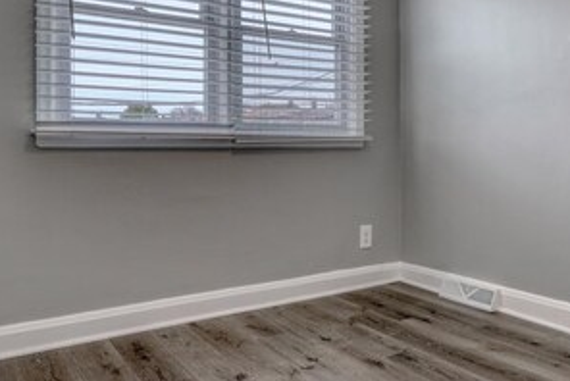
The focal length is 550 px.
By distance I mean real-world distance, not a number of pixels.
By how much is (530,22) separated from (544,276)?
1.23 meters

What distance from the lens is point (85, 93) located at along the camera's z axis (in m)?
2.42

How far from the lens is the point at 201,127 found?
2.68 metres

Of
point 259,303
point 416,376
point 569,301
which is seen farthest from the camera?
point 259,303

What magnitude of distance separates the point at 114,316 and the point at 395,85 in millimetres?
1988

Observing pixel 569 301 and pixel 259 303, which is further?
pixel 259 303

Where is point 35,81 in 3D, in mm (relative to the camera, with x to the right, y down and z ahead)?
(-983, -446, 2336)

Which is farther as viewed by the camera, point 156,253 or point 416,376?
point 156,253

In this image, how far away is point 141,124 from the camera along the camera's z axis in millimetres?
2539

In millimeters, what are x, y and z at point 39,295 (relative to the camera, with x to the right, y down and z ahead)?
(-977, 415, 2437)

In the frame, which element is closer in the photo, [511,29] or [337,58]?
[511,29]

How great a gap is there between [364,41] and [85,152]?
164 cm

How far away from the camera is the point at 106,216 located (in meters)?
2.54

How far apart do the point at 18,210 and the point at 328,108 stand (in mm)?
1574

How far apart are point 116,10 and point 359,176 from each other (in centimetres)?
156

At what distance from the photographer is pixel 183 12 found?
2580 mm

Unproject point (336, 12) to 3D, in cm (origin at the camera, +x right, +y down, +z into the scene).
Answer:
(30, -101, 305)

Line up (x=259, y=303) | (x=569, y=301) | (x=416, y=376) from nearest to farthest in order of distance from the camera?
1. (x=416, y=376)
2. (x=569, y=301)
3. (x=259, y=303)

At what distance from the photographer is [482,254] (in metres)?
2.85

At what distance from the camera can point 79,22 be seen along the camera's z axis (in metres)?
2.39

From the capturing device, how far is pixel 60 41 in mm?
2359

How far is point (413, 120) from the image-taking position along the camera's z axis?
3253mm

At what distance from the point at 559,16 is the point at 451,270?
146 cm
